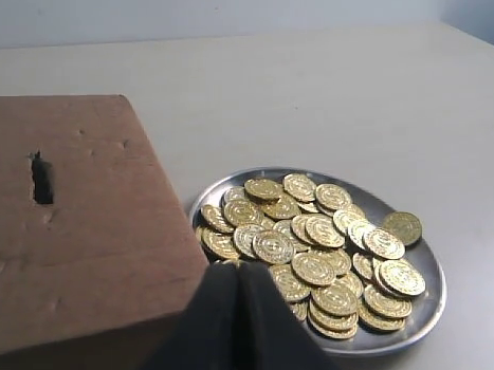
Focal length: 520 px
In reality, the gold coin at (273, 246) is 3.3cm wide.
Straight-line distance, the brown box at (12, 267) to the silver plate at (427, 307): 29.2cm.
Along the camera's viewing axis, the gold coin at (273, 246) is 40.7cm out.
